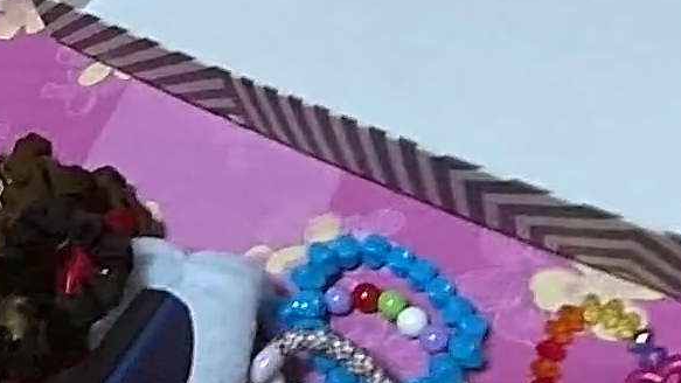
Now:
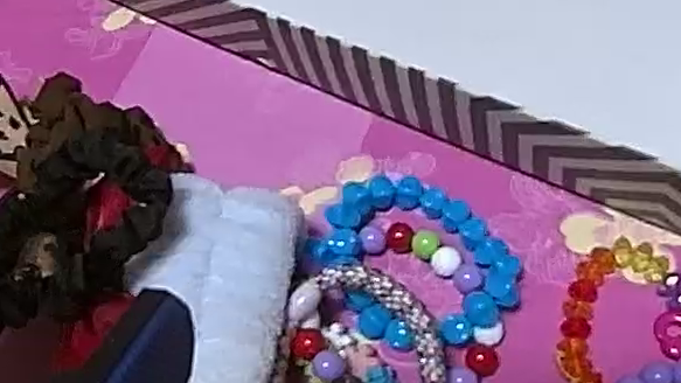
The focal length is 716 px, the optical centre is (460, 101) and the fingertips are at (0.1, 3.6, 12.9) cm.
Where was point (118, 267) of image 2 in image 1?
[82, 332]
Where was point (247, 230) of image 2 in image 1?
[208, 295]
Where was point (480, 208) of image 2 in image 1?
[448, 266]
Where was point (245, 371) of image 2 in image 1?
out of view
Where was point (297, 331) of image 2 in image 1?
out of view
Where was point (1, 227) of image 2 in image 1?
out of view
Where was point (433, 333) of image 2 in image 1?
out of view
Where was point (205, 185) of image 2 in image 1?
[167, 250]
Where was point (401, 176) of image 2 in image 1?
[367, 235]
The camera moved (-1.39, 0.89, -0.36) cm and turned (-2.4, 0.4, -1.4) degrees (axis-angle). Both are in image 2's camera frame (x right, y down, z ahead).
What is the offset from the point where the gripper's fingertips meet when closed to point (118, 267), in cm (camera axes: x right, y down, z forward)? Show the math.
In image 1: (82, 332)
Lens distortion: too large to triangulate
Depth by eye: about 17.3 cm
Right of the camera: about -9.2 cm
Down from the camera: about 4.5 cm
From the fingertips = (right, down, depth) - fingertips = (-9.2, 4.5, 17.3) - (0.1, 3.6, 12.9) = (-9.3, 0.9, 4.4) cm
Between the fingers? no
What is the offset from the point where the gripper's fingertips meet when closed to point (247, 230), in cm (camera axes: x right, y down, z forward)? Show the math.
In image 1: (208, 295)
Lens distortion: too large to triangulate
Depth by eye: about 19.6 cm
Right of the camera: about -6.1 cm
Down from the camera: about 3.7 cm
From the fingertips = (right, down, depth) - fingertips = (-6.1, 3.7, 19.6) - (0.1, 3.6, 12.9) = (-6.2, 0.1, 6.7) cm
Between the fingers? no
